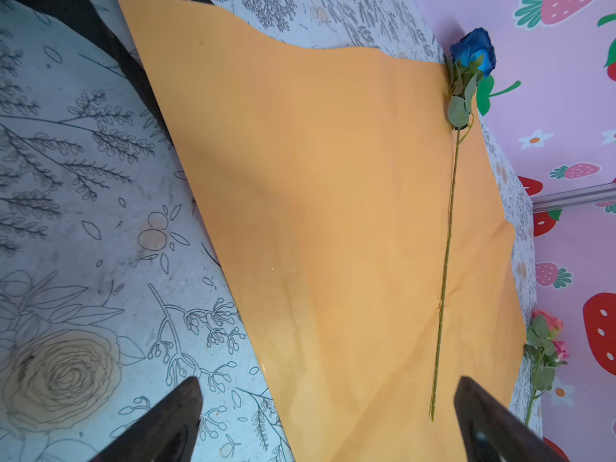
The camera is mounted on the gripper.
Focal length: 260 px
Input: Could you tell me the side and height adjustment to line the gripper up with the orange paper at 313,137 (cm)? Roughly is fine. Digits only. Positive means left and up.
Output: (1, 6)
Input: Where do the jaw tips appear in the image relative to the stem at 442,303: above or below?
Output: below
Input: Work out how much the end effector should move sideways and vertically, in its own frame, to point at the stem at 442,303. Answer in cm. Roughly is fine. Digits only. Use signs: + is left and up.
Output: (-15, -13)
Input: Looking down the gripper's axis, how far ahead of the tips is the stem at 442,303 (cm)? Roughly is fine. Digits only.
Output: 20
